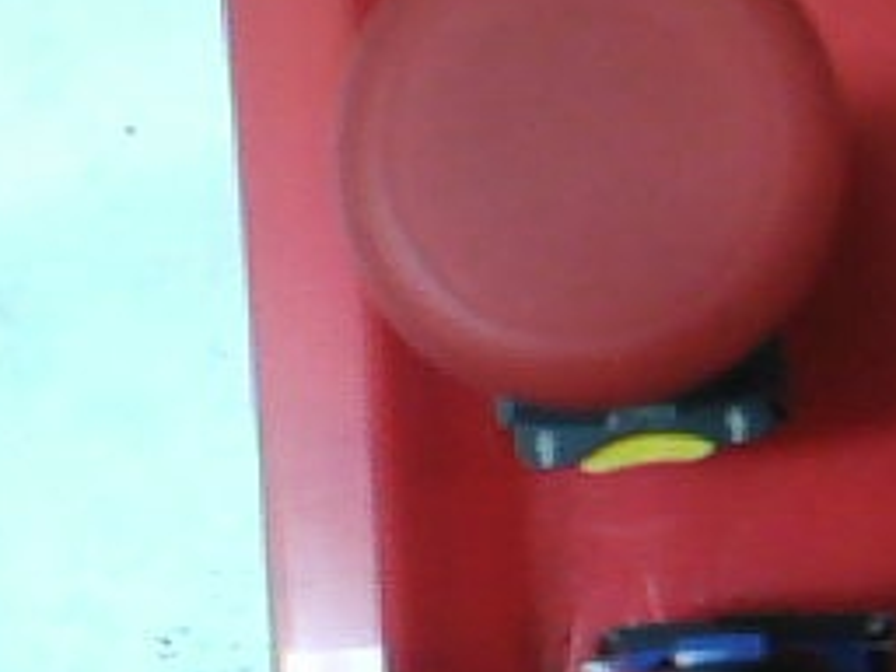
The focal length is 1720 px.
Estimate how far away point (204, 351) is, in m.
0.211
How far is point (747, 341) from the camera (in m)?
0.130
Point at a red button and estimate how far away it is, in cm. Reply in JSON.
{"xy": [596, 148], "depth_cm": 12.8}
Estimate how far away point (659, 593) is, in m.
0.199
